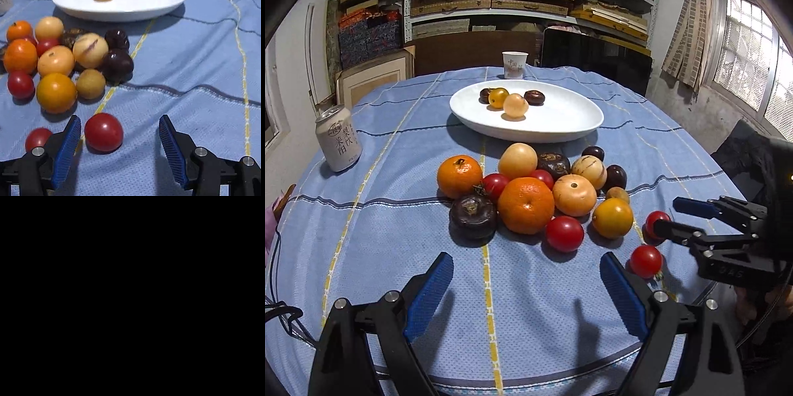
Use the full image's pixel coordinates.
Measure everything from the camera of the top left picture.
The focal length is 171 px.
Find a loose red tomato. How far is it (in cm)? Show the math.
Pixel: (103, 132)
Opposite edges: (84, 136), (123, 130)
Apparent size = √((123 − 84)² + (136 − 130)²) = 39 px
Real size ≈ 3.0 cm
Distance = focal length × real size ÷ apparent size = 171 × 3.0 ÷ 39 = 13.2 cm
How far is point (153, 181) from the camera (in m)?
0.11
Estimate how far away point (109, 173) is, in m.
0.12
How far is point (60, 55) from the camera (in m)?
0.17
